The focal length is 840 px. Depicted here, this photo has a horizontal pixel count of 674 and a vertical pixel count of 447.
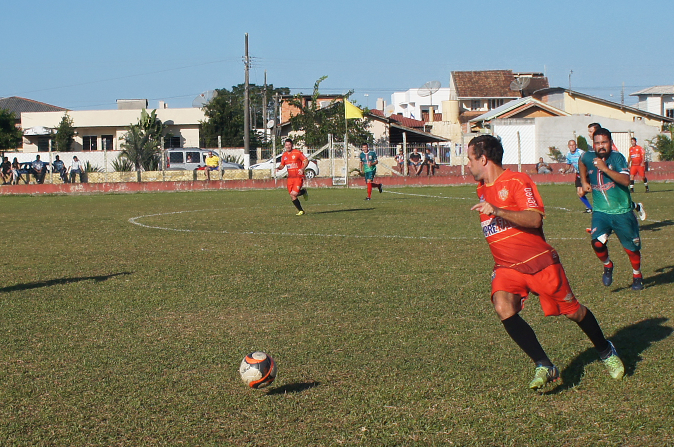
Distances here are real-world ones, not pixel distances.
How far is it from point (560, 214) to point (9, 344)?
1511 cm

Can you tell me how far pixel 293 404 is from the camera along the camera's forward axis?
5.45 metres

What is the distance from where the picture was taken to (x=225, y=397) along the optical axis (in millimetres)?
5612

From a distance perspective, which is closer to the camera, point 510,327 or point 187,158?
point 510,327

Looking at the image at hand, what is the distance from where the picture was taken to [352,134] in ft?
163

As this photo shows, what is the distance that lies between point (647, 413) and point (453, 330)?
2436 millimetres

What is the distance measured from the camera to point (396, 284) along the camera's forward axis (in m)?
10.0

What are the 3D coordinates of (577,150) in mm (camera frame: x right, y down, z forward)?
(6268, -1916, 22376)

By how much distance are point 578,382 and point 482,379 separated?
0.63m

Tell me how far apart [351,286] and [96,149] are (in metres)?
62.0

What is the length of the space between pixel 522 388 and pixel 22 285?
6985mm

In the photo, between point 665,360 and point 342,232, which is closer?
point 665,360

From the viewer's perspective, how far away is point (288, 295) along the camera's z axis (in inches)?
367

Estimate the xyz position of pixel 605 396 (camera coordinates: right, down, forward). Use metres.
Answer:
(1.71, 1.10, 5.56)

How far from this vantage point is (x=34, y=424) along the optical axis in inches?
199

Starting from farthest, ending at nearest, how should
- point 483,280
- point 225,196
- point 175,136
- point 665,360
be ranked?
point 175,136
point 225,196
point 483,280
point 665,360

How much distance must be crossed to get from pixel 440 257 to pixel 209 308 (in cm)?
458

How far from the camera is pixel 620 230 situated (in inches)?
385

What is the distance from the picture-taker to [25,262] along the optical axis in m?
12.5

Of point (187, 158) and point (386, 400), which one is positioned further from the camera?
point (187, 158)

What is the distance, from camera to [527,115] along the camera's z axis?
59.6m

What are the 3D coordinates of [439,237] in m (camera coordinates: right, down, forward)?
(1.80, 0.25, 14.96)

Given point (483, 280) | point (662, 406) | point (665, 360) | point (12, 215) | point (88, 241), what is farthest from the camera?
point (12, 215)
